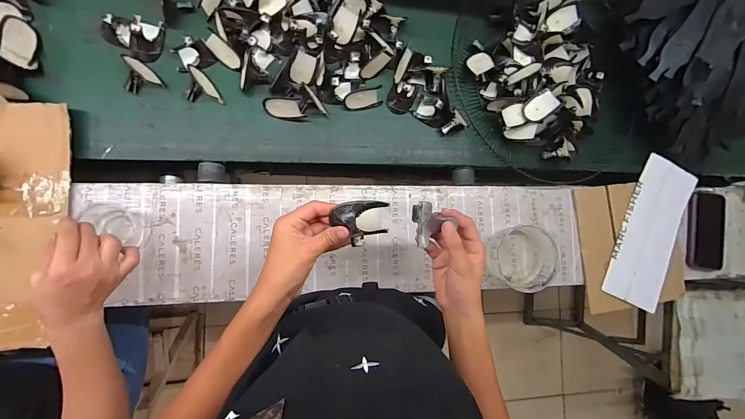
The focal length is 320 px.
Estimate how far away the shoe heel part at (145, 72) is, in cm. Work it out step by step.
Endpoints: (124, 86), (166, 86)
Actual size ≈ 6.9 cm
Size in pixels = 166 - 124 = 42 px
Depth = focal length × actual size / size in pixels = 320 × 6.9 / 42 = 52.6 cm
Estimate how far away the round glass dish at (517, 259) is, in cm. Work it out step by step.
Endpoints: (487, 259), (558, 259)
Actual size ≈ 13.0 cm
Size in pixels = 558 - 487 = 71 px
Depth = focal length × actual size / size in pixels = 320 × 13.0 / 71 = 58.6 cm
